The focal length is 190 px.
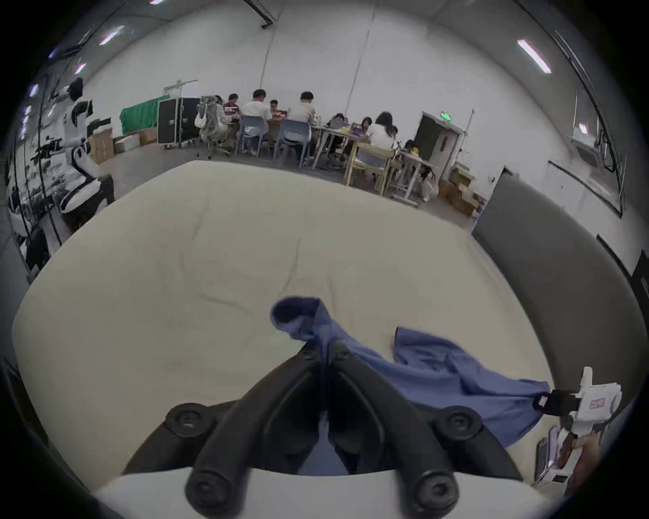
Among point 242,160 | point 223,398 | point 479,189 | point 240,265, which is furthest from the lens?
point 479,189

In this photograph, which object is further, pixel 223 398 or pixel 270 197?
pixel 270 197

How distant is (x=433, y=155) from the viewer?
17.362 ft

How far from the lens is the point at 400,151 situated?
2544mm

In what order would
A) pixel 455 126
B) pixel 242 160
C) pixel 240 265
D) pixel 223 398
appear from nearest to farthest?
pixel 223 398
pixel 240 265
pixel 242 160
pixel 455 126

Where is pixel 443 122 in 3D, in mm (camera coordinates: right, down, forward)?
(3484, -4066, 3958)

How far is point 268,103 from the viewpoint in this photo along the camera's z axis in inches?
160.79

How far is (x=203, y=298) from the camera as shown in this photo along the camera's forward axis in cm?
32.2

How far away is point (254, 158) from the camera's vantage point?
2998 millimetres

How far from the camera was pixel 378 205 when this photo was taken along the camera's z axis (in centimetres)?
92.9

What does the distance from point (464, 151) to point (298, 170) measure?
213.69 inches

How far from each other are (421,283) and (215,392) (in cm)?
55.7

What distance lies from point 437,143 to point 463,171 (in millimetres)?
1588

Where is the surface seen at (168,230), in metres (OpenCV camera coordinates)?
(-0.455, -0.088, 0.437)

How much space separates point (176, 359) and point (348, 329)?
31.6 cm

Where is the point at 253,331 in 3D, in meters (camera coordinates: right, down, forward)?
(-0.124, 0.125, 0.305)

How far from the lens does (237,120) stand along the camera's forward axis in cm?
278.9

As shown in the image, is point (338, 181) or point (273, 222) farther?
point (338, 181)

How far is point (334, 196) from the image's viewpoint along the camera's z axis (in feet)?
2.852

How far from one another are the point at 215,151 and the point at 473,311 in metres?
4.271

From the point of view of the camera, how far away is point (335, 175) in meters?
3.112

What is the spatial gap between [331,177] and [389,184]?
1.328 m

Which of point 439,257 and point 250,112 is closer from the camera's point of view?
point 439,257
